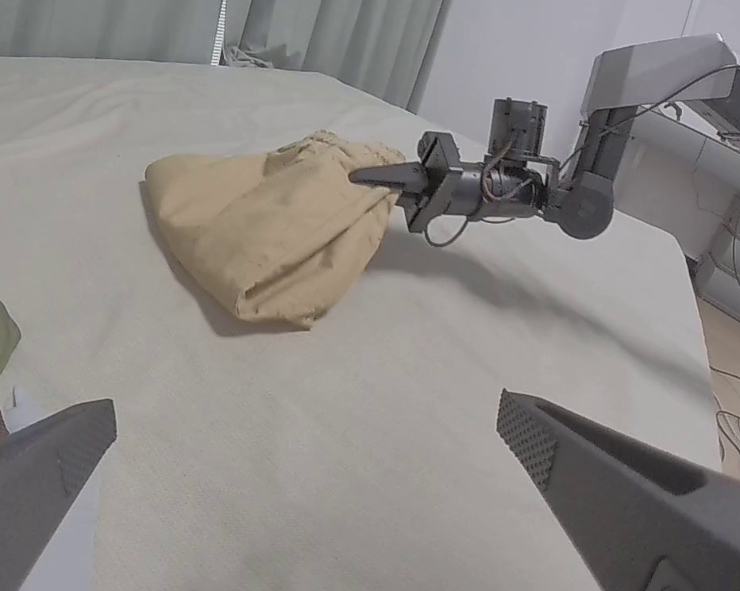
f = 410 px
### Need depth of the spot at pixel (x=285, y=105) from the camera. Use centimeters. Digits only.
91.7

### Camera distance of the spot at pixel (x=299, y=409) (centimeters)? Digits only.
27.3

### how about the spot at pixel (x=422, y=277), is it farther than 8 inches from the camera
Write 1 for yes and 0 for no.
1

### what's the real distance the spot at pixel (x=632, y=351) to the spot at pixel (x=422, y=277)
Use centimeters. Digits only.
27.6

